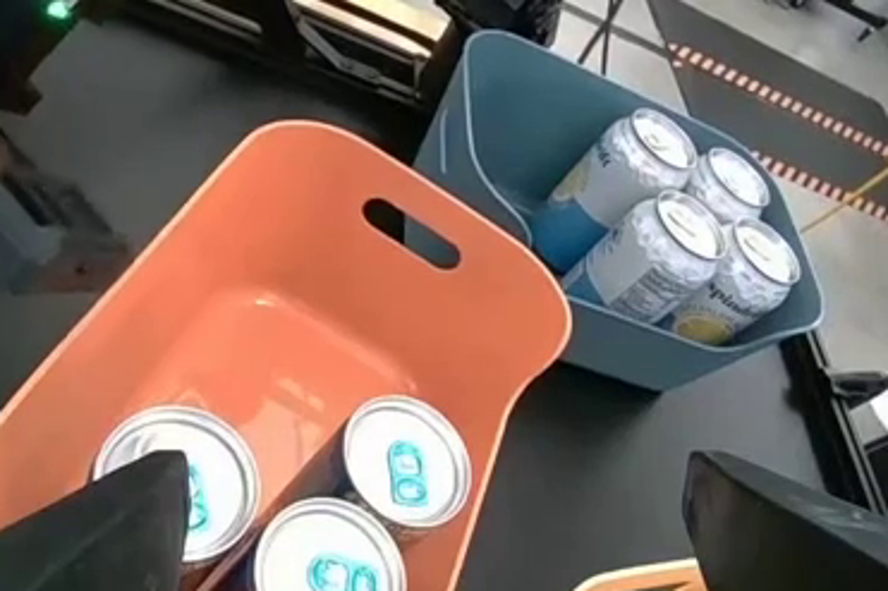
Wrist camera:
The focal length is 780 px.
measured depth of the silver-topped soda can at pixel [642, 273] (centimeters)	47.8
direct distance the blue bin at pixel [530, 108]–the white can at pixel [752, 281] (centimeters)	19.2
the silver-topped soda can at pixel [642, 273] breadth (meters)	0.060
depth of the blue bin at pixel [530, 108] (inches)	21.9
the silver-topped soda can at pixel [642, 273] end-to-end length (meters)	0.088
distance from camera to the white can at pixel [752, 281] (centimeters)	49.1
